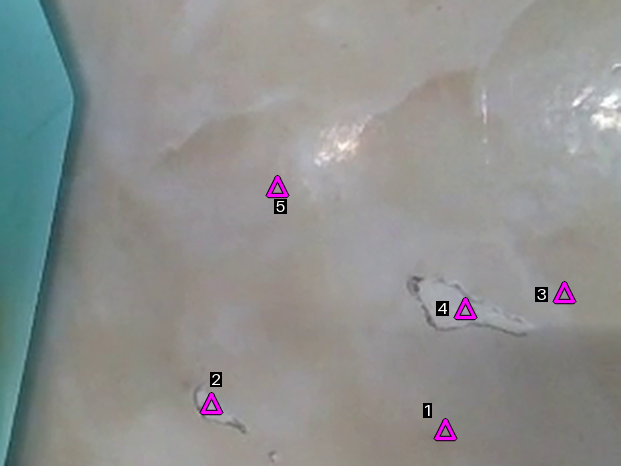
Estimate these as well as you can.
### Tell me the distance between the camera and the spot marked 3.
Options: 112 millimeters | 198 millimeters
112 millimeters

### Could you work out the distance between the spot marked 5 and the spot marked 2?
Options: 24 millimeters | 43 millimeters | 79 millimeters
43 millimeters

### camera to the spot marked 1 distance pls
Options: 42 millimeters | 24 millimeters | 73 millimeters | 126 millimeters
126 millimeters

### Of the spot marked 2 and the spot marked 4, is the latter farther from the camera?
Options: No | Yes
No

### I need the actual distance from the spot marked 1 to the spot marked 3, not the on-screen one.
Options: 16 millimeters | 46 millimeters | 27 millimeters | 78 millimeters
27 millimeters

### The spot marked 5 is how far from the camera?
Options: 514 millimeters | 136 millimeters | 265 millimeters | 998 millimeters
136 millimeters

